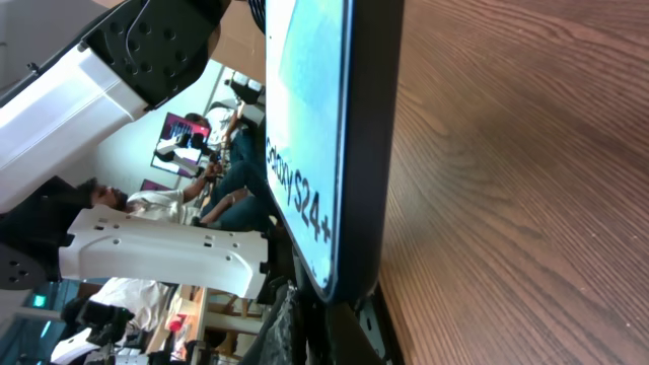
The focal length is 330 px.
- Is the spot at [26, 45] or is the spot at [200, 16] the farther one from the camera?
Options: the spot at [200, 16] | the spot at [26, 45]
- the spot at [26, 45]
- is the spot at [478, 138] more distant from the lens than the spot at [106, 128]
Options: No | Yes
- Yes
- What's the range from the camera to the spot at [422, 338]?
Options: 162 mm | 353 mm
- 353 mm
- depth from camera for the spot at [408, 147]
Options: 849 mm | 499 mm
- 499 mm
